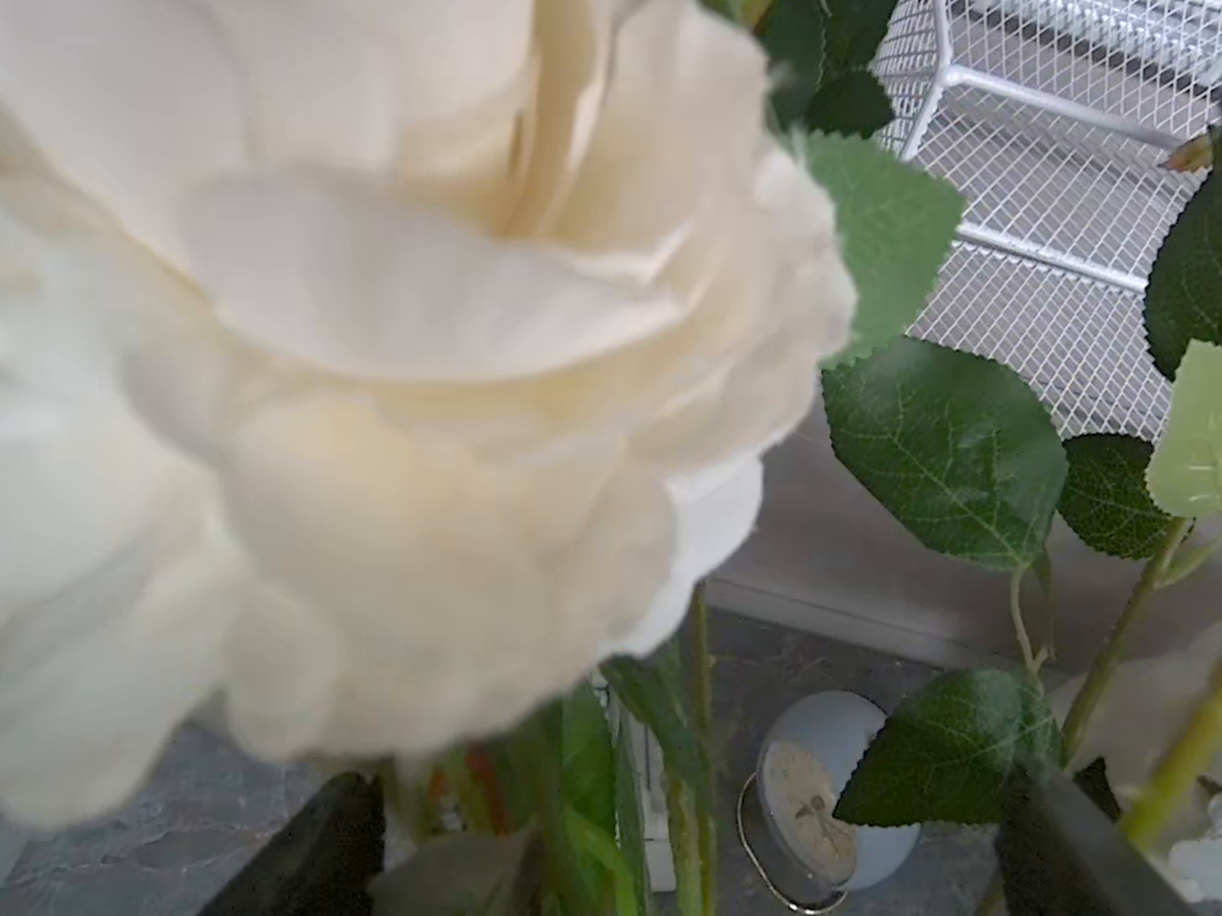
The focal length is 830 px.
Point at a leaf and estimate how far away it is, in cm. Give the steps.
Position in the image: (937, 423)
Endpoints: (914, 534), (965, 354)
Span in the image = √((965 − 914)² + (534 − 354)²) = 187 px
Actual span ≈ 4.2 cm
Depth = focal length × actual span ÷ span in the image = 830 × 4.2 ÷ 187 = 18.6 cm
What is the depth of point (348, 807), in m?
0.087
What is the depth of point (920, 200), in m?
0.097
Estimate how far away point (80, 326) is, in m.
0.053
